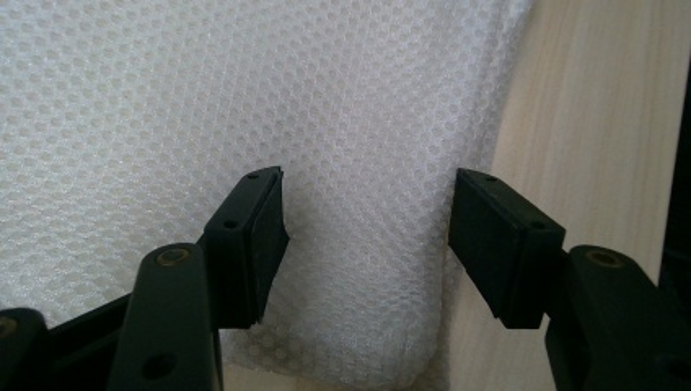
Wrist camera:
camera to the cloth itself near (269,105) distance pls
~5.0 inches

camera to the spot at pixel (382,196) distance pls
~4.2 inches

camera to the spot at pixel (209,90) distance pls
~5.1 inches

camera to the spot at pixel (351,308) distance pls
~4.0 inches

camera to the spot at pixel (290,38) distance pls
~5.1 inches

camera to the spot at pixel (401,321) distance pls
~3.9 inches

